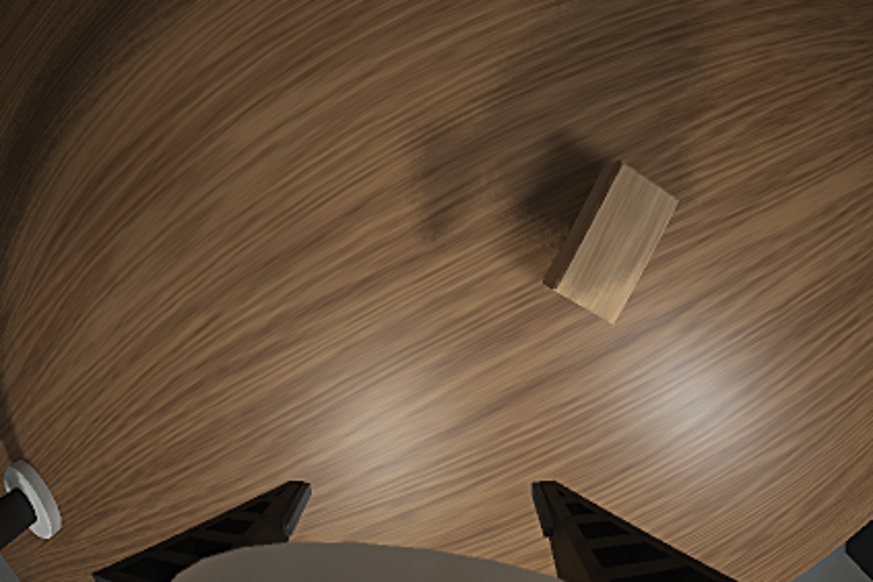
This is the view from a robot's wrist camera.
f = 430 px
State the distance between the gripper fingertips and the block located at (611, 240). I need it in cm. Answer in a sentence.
The straight-line distance between the gripper tips and the block located at (611, 240) is 13.3 centimeters.
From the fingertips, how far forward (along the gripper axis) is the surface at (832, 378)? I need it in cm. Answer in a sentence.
The remaining forward travel before the fingers are even with the surface at (832, 378) is 9.8 centimeters.
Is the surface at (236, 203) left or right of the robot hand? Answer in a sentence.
Aligning the TCP with the surface at (236, 203) requires a shift to the left.
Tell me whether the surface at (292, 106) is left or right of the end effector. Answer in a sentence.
Horizontally, the surface at (292, 106) is offset from the gripper to the left.
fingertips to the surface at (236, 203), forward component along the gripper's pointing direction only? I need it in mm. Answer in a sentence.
Moving straight along its axis, the tool tip reaches the level of the surface at (236, 203) after 121 millimeters.
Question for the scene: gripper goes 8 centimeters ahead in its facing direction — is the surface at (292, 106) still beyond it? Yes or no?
Yes.
